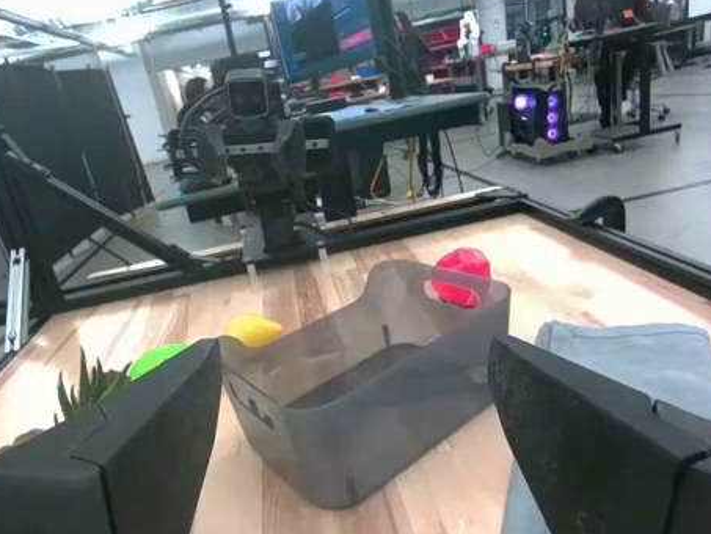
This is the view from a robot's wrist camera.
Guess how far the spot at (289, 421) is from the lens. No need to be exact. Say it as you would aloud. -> twenty-eight centimetres
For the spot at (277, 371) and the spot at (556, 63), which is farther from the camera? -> the spot at (556, 63)
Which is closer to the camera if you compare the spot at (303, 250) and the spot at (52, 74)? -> the spot at (303, 250)
